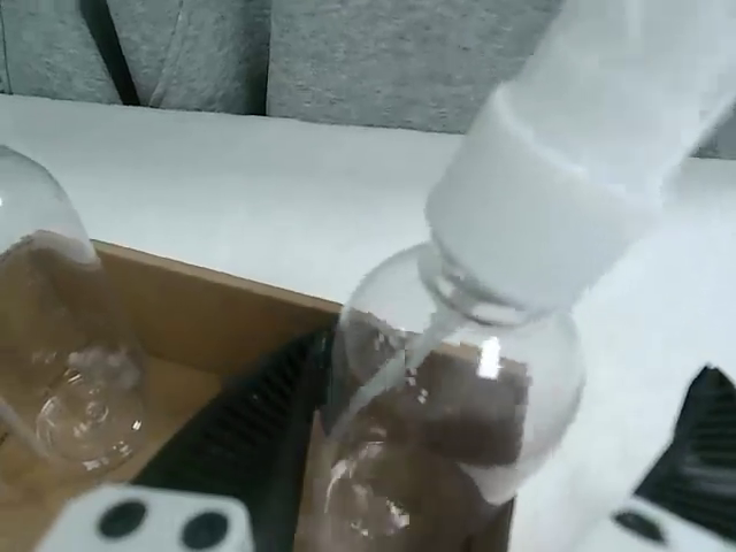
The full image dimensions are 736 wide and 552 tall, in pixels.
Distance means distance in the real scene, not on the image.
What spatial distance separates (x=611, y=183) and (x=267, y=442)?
0.067m

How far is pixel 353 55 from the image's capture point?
31.6 centimetres

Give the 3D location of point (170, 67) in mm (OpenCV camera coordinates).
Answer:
(-133, -134, 334)

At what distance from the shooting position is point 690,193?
1.118 feet

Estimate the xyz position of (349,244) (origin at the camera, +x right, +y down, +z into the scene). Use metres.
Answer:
(-0.015, -0.017, 0.277)

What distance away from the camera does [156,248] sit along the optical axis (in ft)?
0.888

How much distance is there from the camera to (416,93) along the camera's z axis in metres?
0.332

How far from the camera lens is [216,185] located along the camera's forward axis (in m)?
0.309

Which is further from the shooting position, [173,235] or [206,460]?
[173,235]

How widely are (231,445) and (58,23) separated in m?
0.346

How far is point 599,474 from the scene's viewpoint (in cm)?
20.7

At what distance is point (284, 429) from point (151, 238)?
215 mm

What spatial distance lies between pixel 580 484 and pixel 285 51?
0.917ft

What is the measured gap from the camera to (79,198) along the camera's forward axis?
11.81 inches

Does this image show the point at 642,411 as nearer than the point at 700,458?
No

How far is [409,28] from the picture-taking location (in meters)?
0.303

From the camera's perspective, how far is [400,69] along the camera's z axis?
1.052ft

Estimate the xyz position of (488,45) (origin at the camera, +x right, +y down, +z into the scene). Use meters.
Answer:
(0.065, -0.136, 0.307)

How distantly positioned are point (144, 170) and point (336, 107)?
0.417 feet

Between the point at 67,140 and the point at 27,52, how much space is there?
6.3 centimetres

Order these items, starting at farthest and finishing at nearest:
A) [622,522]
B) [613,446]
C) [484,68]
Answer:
[484,68], [613,446], [622,522]

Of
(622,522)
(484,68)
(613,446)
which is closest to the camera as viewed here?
(622,522)

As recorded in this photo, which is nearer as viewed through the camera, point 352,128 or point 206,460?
point 206,460
